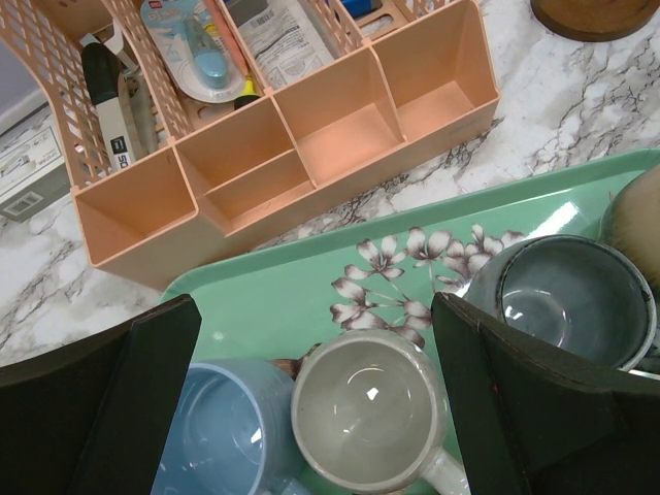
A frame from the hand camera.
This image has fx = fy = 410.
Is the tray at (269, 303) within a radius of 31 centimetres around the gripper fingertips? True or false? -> true
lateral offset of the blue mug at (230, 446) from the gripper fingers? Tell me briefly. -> Should be 7.0 centimetres left.
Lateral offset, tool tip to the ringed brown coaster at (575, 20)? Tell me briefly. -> Best guess: 22.9 centimetres right.
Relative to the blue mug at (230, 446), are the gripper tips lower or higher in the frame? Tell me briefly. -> In the frame, the gripper tips appear higher than the blue mug at (230, 446).
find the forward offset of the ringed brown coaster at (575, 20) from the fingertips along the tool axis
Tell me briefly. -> Approx. 31.0 centimetres.
